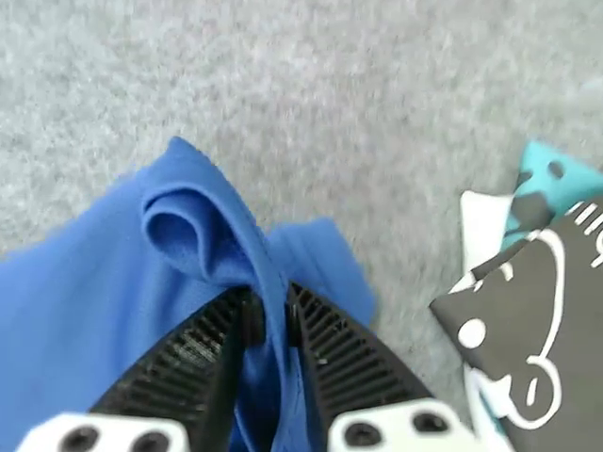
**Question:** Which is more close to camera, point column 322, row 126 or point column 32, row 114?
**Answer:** That's point column 32, row 114.

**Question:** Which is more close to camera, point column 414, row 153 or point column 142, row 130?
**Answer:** That's point column 142, row 130.

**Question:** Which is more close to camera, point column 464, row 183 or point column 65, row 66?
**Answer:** That's point column 65, row 66.

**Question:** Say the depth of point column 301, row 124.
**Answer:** Close to 23 cm.

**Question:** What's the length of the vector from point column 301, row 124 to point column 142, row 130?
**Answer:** Somewhere around 8 cm.

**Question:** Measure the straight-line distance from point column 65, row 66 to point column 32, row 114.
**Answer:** Estimated: 3 cm.

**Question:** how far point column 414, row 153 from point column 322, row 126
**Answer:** About 6 cm.

